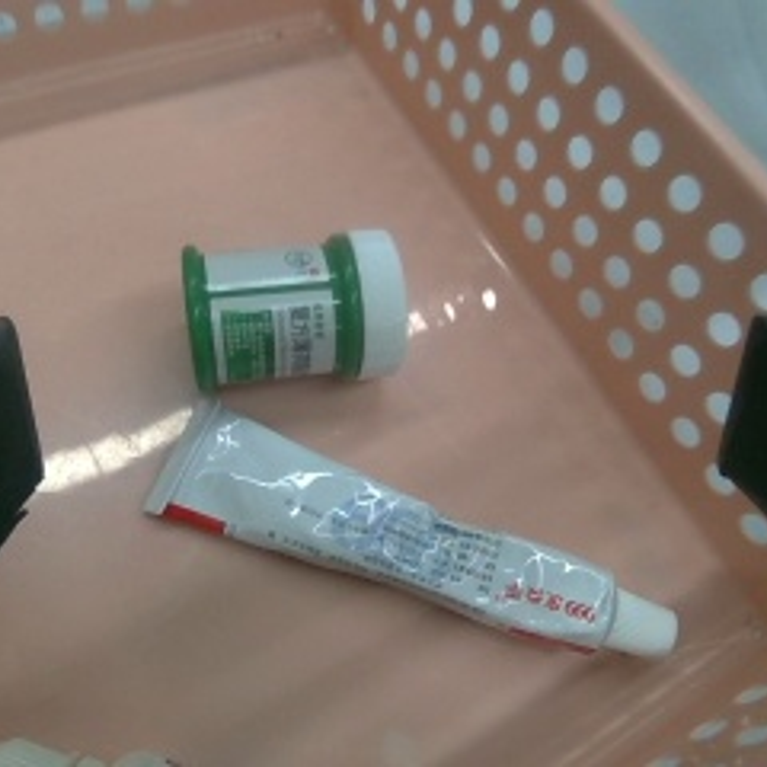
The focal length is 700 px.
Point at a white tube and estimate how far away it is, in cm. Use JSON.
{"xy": [247, 487], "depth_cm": 17.8}
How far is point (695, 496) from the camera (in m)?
0.193
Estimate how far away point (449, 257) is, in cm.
22.9
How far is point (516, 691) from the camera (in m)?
0.174
